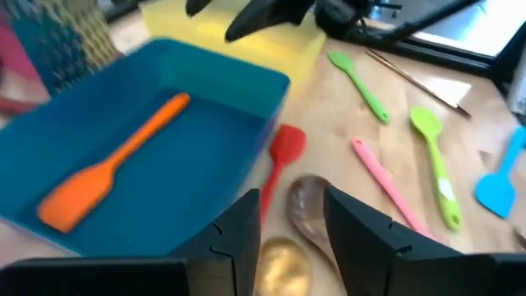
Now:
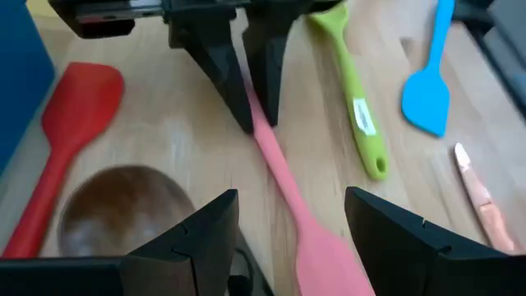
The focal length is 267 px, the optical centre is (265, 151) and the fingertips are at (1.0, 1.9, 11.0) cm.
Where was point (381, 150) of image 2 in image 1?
[457, 211]
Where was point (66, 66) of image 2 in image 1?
[281, 124]
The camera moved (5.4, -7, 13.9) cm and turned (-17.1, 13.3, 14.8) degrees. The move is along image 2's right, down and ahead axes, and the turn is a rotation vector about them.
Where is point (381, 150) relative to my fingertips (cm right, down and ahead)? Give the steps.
In image 1: (457, 211)
Lens distortion: small
With the camera's turn undone = (457, 211) rotated by (17.1, -13.3, -14.8) degrees = (374, 91)
Parallax in y = 91 - 150 = -59 px
Pixels from centre = 91 - 151 = -60 px
Depth = (focal length × move down - pixels from centre × move ahead) / parallax = (267 × (-7) - (-60) × 13.9) / (-59) = (-1869 - (-834)) / (-59) = -1035 / (-59) = 17.5 cm
Right of the camera = (x - centre x) × depth / focal length = (381 - 265) × 17.5 / 267 = 7.6 cm
Down from the camera = (y - centre y) × depth / focal length = (150 - 151) × 17.5 / 267 = -0.1 cm
Offset = (right, down, depth) - fingertips = (7.6, -0.1, 17.5) - (1.0, 1.9, 11.0) = (6.6, -2.0, 6.5) cm
Would closing now pinch that exact spot? no
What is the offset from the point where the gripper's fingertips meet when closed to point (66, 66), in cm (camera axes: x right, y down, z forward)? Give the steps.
In image 1: (281, 124)
Lens distortion: small
With the camera's turn undone = (281, 124) rotated by (17.1, -13.3, -14.8) degrees = (198, 43)
Parallax in x = 198 - 66 = 132 px
Pixels from centre = 198 - 265 = -67 px
Depth = (focal length × move right - pixels from centre × move ahead) / parallax = (267 × 5.4 - (-67) × 13.9) / 132 = (1441.8 - (-931.3)) / 132 = 2373.1 / 132 = 18.0 cm
Right of the camera ≈ -13.6 cm
Down from the camera ≈ -5.8 cm
Offset = (right, down, depth) - fingertips = (-13.6, -5.8, 18.0) - (1.0, 1.9, 11.0) = (-14.6, -7.7, 7.0) cm
Would closing now pinch that exact spot? no
